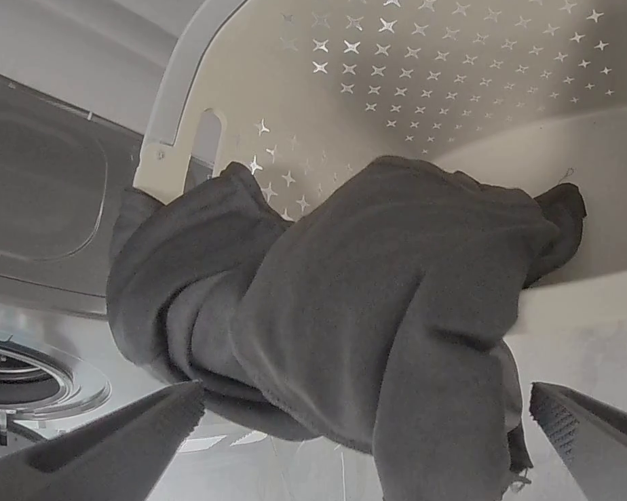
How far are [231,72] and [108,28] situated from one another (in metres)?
0.466

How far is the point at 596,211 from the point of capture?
11.96 inches

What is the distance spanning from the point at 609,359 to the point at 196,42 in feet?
1.607

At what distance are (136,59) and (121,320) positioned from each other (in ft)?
1.999

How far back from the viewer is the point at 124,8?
0.467 m

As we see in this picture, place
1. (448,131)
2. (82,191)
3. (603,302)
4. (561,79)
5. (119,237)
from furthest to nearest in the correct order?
(82,191) → (448,131) → (561,79) → (119,237) → (603,302)

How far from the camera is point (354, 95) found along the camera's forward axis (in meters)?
0.352

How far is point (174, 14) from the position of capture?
0.512 m

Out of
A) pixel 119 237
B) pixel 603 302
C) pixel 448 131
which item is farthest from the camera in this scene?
pixel 448 131

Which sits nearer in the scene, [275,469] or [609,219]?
[609,219]

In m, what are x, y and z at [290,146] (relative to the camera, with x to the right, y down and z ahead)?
(-0.025, -0.103, 0.342)

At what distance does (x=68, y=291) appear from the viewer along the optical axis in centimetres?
38.9

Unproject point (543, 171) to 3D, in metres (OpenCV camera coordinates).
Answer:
(0.272, -0.090, 0.355)

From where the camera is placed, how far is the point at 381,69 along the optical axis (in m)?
0.312

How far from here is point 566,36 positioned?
0.744ft

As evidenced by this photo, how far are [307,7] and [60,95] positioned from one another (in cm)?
52.8

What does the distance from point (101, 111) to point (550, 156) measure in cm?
72.7

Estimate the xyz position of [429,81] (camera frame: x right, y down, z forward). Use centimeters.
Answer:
(11.6, -17.4, 32.1)

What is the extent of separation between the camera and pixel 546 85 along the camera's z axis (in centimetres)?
29.7

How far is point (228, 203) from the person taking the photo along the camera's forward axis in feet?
0.782

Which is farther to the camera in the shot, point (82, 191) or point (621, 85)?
point (82, 191)

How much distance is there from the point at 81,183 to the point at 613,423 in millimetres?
612

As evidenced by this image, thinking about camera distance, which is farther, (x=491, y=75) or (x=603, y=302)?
(x=491, y=75)
